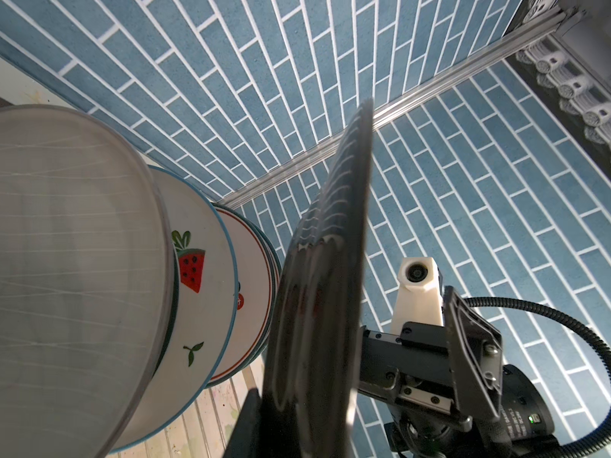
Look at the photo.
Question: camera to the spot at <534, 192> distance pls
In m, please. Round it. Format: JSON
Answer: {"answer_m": 0.65}

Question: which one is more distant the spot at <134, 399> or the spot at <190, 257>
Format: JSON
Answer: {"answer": "spot at <190, 257>"}

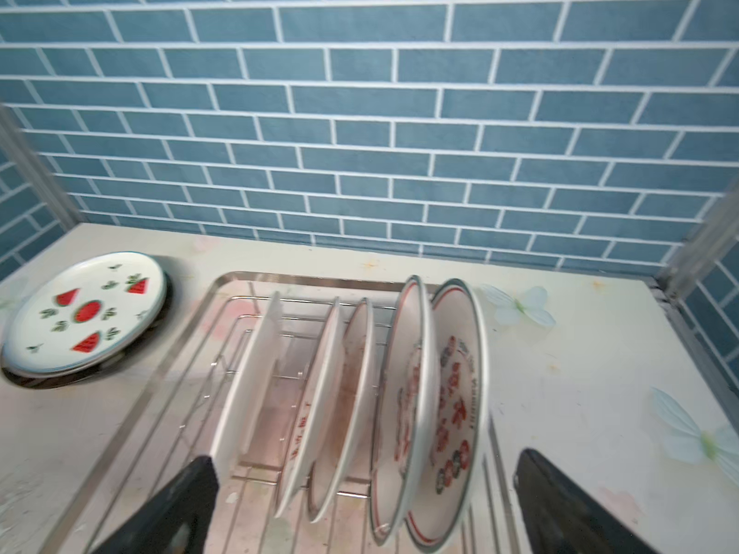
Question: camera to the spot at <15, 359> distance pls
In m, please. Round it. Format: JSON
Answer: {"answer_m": 0.40}

